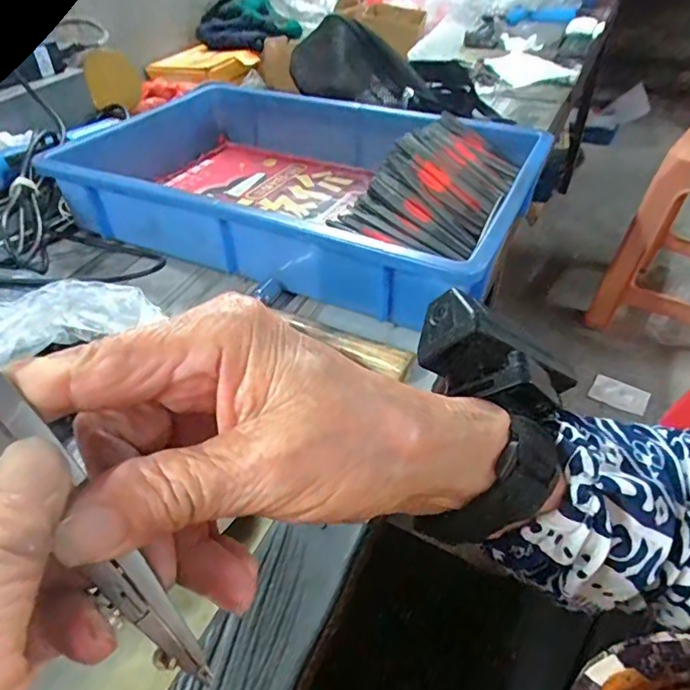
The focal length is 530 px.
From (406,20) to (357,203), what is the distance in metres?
0.85

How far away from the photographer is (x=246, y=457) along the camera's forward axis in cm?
13.9

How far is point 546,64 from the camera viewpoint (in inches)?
39.81

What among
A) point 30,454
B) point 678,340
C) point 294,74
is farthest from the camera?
point 678,340

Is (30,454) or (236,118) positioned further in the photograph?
(236,118)

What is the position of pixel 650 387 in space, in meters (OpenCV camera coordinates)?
(0.764, 0.106, 1.333)

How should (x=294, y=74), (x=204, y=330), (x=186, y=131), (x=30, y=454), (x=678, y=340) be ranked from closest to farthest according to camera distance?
1. (x=30, y=454)
2. (x=204, y=330)
3. (x=186, y=131)
4. (x=294, y=74)
5. (x=678, y=340)

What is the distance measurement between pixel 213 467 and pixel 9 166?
540 millimetres

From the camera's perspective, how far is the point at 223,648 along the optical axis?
0.796ft

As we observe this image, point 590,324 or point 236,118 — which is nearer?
point 236,118

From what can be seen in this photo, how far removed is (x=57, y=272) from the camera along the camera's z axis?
0.51 meters

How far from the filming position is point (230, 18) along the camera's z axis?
2.803 ft

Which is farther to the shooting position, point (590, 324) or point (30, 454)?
point (590, 324)

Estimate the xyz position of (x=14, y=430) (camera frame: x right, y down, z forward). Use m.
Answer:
(-0.079, 0.021, 0.128)

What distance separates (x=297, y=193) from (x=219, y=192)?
0.294 ft

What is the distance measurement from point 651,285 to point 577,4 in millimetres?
884

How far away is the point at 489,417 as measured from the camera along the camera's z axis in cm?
19.0

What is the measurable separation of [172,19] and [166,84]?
0.18 meters

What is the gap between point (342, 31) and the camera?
27.24 inches

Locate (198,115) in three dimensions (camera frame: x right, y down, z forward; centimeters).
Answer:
(-17.6, -27.4, 63.7)

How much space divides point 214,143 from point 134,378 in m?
0.63

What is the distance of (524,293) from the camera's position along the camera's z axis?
1508 mm

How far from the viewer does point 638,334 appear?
1.40 m
